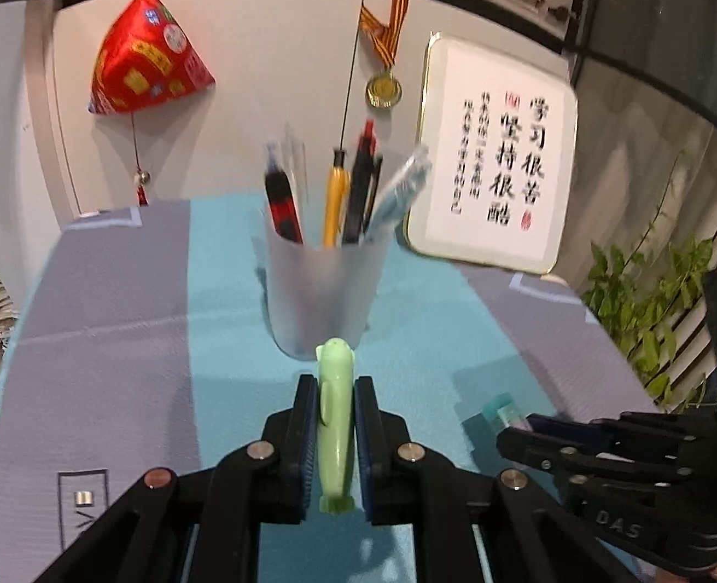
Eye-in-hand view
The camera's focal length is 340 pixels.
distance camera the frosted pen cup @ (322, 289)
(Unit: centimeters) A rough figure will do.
~18 centimeters

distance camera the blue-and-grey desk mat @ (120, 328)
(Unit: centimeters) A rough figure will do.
~21 centimeters

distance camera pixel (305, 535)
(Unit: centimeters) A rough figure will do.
~14 centimeters

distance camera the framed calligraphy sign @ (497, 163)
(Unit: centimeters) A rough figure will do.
~31 centimeters

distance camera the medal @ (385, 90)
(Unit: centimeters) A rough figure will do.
~51 centimeters

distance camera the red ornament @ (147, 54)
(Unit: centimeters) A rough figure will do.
~27 centimeters

